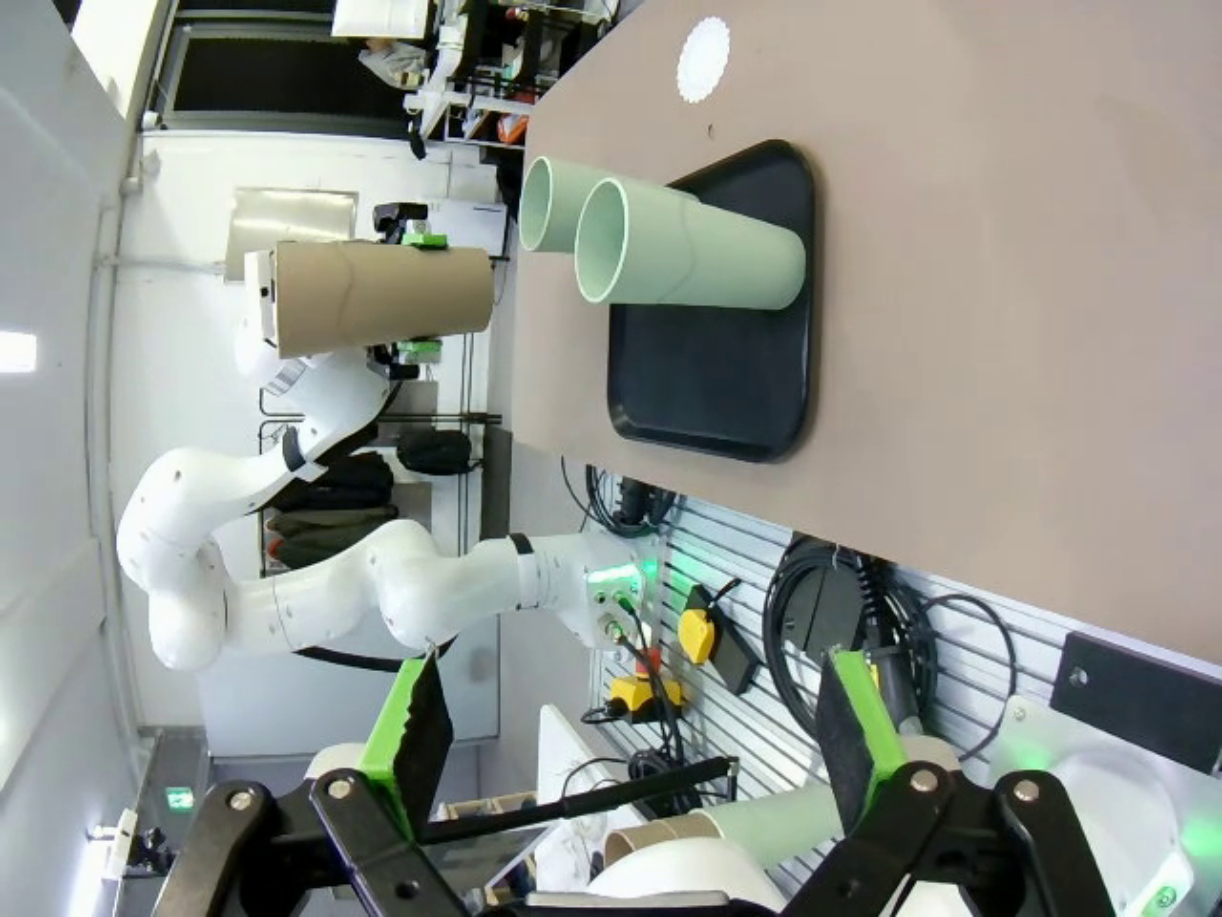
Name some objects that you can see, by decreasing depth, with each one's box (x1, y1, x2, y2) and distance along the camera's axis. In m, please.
- black tray: [607, 139, 821, 462]; 0.580 m
- light green cup: [519, 157, 611, 252]; 0.538 m
- light green cup: [575, 178, 808, 309]; 0.419 m

